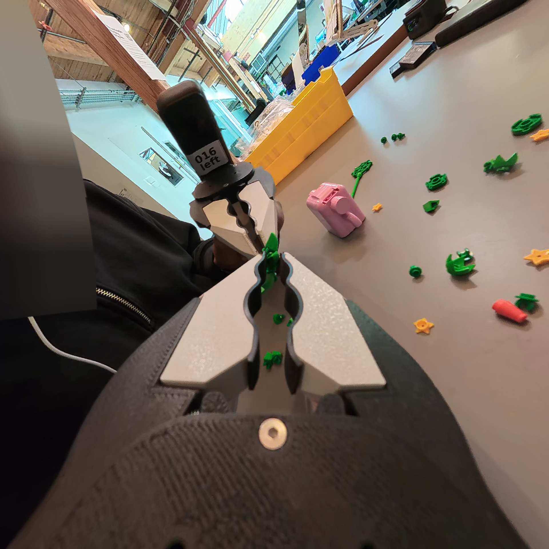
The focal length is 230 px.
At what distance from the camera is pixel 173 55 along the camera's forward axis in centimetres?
491.1

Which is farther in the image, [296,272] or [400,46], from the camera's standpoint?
[400,46]

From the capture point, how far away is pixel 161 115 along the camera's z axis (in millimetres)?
203

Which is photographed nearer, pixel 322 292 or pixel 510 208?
pixel 322 292

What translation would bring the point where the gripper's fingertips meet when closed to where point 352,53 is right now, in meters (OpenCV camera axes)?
(0.345, -0.969, 0.872)

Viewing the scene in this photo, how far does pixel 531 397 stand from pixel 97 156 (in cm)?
478.0

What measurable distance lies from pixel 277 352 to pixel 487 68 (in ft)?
1.290

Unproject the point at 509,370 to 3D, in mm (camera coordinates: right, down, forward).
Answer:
(105, 43, 103)

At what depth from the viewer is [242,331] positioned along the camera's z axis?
79 mm

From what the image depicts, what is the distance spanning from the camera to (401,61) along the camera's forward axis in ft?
1.473

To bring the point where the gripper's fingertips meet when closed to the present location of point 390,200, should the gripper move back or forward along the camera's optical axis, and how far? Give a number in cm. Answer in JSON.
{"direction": "forward", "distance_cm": 8.5}

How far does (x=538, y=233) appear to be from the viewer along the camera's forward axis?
5.02 inches

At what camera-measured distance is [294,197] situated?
45.9cm

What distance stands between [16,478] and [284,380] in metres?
0.188

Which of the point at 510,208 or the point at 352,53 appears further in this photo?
the point at 352,53

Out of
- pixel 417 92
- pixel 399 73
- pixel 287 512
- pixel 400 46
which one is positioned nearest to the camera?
pixel 287 512

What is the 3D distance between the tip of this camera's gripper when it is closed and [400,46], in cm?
80.9

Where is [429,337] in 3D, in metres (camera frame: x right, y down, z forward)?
(0.090, 0.037, 0.134)

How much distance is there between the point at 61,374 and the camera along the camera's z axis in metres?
0.188

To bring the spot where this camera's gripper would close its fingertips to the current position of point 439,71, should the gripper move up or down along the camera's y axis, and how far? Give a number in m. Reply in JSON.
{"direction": "up", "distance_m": 0.289}

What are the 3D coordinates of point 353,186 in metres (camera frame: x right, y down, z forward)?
(0.108, -0.121, 0.315)

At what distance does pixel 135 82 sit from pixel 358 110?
6.070 ft

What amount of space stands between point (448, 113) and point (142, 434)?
0.380m

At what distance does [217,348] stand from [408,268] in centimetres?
15.7

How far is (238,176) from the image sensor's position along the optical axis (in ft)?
0.794

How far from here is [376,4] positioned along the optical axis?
291.3 cm

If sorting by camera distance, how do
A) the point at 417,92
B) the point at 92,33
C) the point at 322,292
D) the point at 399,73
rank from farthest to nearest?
1. the point at 92,33
2. the point at 399,73
3. the point at 417,92
4. the point at 322,292
